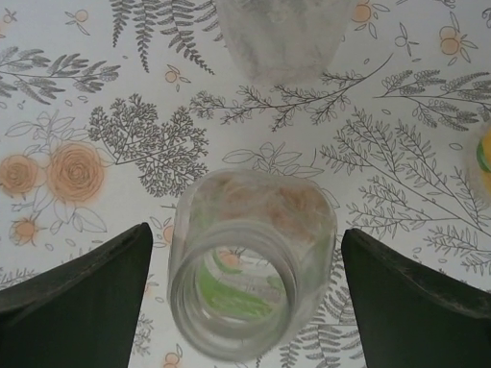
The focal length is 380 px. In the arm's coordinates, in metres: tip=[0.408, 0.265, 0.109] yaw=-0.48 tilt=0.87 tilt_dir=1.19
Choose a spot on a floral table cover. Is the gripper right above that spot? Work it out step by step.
Floral table cover: at (93, 92)
Where the gripper would land: (265, 216)
Gap right in the image: about -0.114 m
Gap up in the image: about 0.080 m
Image right, in the arm's axes = (cos(yaw), sin(yaw)) = (cos(-0.48), sin(-0.48)) = (0.887, -0.462)
Image up, in the arm's axes = (-sin(yaw), cos(yaw)) = (0.462, 0.887)
Move = gap right * image right + gap up * image up = -0.114 * (0.887, -0.462) + 0.080 * (0.462, 0.887) = (-0.064, 0.124) m
Goal = tip + move = (0.408, 0.265) + (-0.064, 0.124) = (0.344, 0.389) m
Length of the move = sqrt((-0.064)^2 + 0.124^2) = 0.140 m
Lined up (within 0.02 m)? 0.140 >= 0.02, so no
